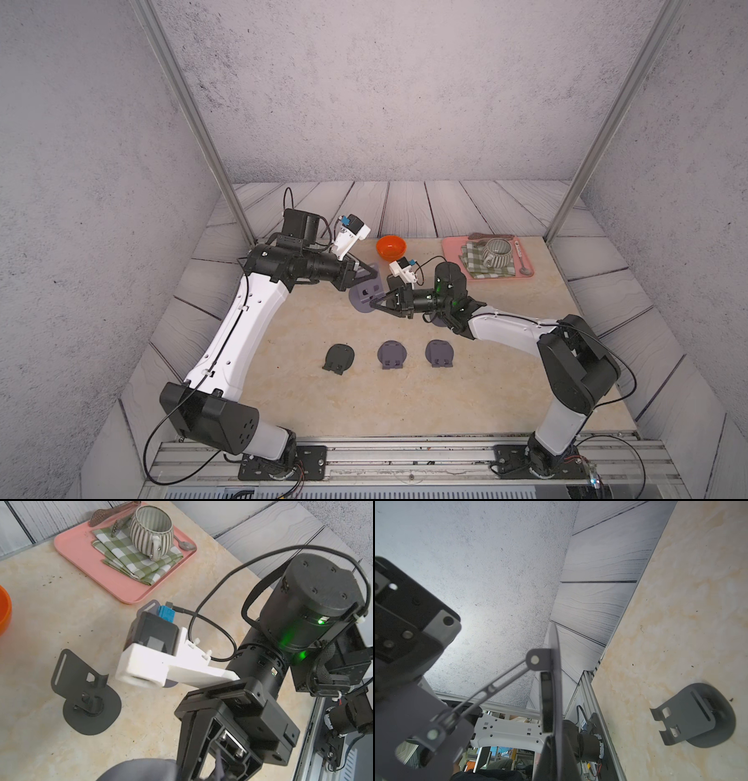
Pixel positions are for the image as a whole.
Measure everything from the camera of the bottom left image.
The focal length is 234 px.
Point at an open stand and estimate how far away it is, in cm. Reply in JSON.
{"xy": [86, 700], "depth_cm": 33.5}
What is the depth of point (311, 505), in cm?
60.9
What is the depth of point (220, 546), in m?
0.737
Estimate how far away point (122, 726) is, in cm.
39.8
